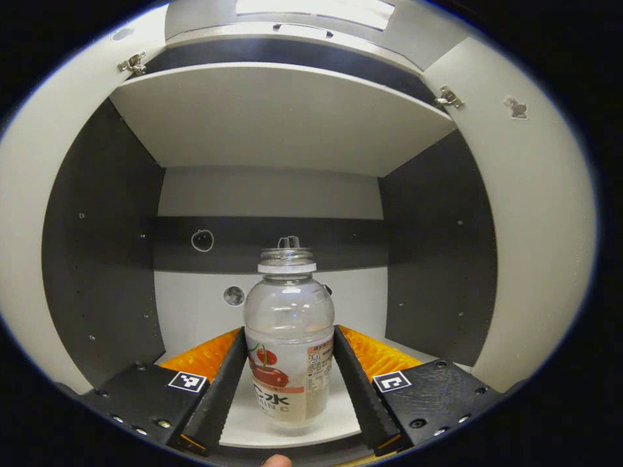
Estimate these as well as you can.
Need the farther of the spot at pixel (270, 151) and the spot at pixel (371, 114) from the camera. The spot at pixel (270, 151).
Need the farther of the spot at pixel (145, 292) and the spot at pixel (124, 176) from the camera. The spot at pixel (145, 292).
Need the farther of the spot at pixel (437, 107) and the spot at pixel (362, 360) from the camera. The spot at pixel (437, 107).
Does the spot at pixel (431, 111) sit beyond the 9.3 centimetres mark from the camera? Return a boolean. True
